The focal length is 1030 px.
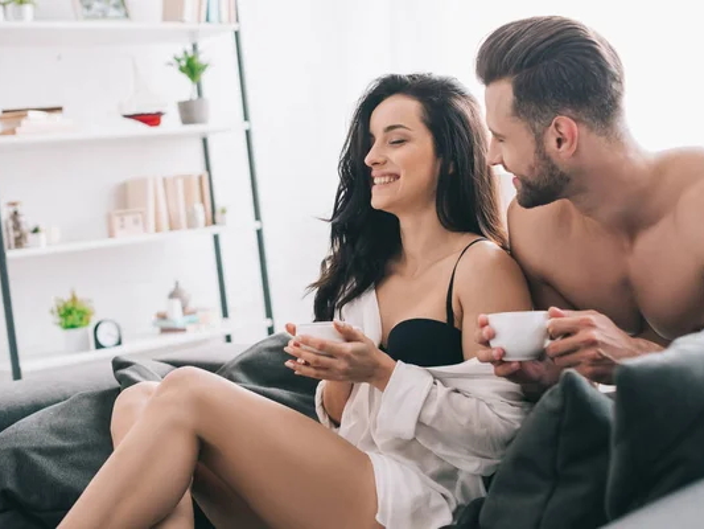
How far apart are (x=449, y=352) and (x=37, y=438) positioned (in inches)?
35.2

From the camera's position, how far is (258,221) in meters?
4.51

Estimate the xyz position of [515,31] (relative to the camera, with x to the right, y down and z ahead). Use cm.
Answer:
(29, -42, 186)

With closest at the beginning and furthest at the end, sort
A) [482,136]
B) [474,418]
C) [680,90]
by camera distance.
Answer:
[474,418] → [482,136] → [680,90]

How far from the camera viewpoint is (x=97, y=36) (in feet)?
13.6

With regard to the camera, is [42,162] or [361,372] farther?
[42,162]

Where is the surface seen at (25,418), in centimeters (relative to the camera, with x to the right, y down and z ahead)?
(-71, 34, 226)

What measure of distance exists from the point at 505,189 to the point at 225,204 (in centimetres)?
218

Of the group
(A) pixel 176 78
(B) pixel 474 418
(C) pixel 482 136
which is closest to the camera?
(B) pixel 474 418

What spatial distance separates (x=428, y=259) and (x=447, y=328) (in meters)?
0.20

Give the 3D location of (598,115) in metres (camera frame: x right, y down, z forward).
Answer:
(0.43, -0.26, 1.81)

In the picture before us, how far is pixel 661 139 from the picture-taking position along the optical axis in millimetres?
3890

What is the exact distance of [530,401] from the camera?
1.89 meters

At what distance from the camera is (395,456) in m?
1.86

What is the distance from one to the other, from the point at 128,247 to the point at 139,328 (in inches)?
14.1

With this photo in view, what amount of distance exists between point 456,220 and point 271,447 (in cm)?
60

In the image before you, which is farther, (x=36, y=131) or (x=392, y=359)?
(x=36, y=131)

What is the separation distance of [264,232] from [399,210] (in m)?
2.90

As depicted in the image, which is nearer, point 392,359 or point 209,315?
point 392,359

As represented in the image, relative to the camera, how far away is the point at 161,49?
15.0ft

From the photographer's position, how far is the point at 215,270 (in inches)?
190

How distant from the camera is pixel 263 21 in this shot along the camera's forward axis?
4920 millimetres

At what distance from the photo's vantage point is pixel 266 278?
4553 millimetres
